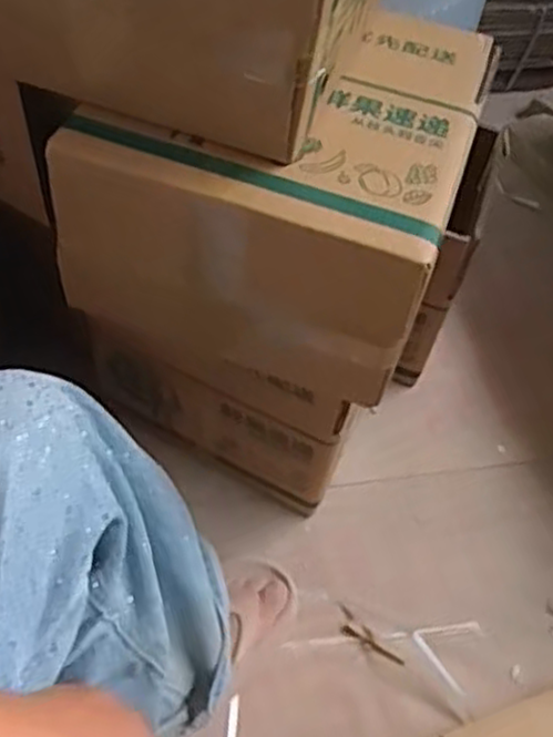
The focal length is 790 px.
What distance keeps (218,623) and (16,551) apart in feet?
0.978

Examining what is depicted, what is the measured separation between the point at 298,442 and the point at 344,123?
14.19 inches

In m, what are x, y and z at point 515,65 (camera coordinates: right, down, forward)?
(0.447, -0.564, 1.388)

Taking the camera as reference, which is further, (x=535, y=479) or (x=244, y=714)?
(x=535, y=479)

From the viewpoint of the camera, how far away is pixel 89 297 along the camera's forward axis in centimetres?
68.9

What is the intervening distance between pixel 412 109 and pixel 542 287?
0.650 metres

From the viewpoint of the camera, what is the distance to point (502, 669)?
890mm

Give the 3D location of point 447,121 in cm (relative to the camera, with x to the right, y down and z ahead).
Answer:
(14.0, -20.3, 61.7)

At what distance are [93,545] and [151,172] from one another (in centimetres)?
25.0

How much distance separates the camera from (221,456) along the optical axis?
3.126 feet

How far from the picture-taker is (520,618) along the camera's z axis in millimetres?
921

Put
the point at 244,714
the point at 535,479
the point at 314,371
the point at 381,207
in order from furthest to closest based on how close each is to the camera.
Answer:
the point at 535,479
the point at 244,714
the point at 314,371
the point at 381,207

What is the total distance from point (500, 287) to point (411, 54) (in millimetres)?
542

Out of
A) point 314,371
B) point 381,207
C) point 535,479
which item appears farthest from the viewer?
point 535,479

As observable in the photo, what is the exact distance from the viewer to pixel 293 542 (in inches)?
37.50

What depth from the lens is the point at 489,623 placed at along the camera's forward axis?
0.915 meters

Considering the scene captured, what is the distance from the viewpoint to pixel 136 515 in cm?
61.3

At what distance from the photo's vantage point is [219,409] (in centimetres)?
87.0

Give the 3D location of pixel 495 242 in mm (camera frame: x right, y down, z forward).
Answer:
(334, -198, 1188)

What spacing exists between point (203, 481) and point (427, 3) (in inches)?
26.74

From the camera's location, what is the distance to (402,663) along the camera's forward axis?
2.921ft

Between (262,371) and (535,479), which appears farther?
(535,479)
